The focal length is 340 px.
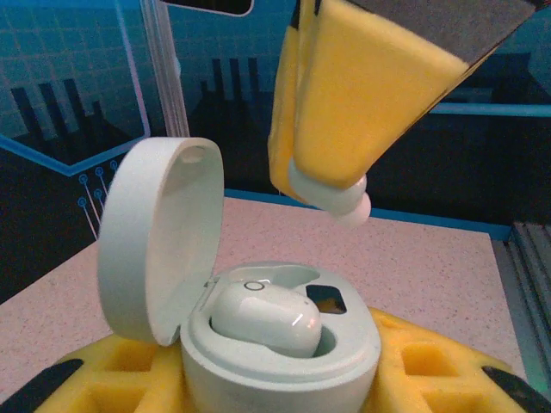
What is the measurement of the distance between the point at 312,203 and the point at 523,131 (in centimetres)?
62.2

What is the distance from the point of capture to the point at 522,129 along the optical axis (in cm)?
54.9

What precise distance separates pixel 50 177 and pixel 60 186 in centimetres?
2.3

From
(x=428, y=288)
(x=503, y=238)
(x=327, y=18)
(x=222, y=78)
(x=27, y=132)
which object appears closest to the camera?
(x=327, y=18)

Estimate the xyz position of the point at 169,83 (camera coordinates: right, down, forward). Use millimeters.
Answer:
(-238, -274, 747)

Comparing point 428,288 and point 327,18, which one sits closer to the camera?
point 327,18

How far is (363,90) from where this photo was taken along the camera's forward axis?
0.235 ft

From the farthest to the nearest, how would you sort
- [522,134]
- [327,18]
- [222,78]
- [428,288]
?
[222,78]
[522,134]
[428,288]
[327,18]

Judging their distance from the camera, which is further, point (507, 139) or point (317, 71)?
point (507, 139)

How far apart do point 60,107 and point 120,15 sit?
223 millimetres

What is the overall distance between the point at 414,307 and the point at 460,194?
0.29m

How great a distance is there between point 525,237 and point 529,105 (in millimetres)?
221

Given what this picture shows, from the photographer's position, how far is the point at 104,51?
24.38 inches

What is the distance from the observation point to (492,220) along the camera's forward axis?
633 mm

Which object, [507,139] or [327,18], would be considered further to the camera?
[507,139]

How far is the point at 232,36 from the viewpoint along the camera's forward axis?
0.67 meters

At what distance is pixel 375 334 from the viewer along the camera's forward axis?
0.06m

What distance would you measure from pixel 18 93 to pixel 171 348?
1.978 feet

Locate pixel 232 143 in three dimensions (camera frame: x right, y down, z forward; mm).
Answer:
(-99, -147, 785)

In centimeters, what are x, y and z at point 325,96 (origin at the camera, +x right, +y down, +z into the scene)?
(1.1, -2.4, 7.4)

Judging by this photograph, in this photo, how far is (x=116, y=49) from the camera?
64.1 centimetres

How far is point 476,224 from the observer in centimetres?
64.0

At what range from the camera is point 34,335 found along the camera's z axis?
451mm
